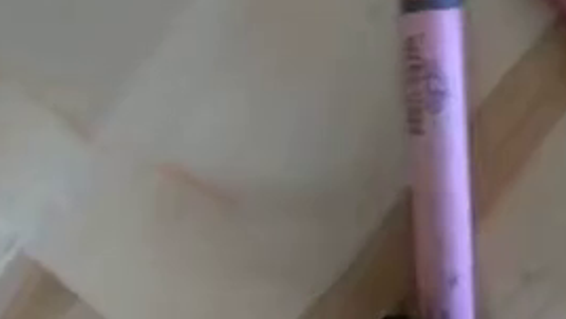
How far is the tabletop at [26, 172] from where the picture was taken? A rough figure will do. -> Approx. 12cm.
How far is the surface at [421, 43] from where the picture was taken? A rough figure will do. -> Approx. 10cm.
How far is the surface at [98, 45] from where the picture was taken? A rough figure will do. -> Approx. 11cm.
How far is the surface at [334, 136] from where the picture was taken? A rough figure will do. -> Approx. 11cm.
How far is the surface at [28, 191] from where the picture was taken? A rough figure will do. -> Approx. 12cm.
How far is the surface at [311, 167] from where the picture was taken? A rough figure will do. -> Approx. 11cm.
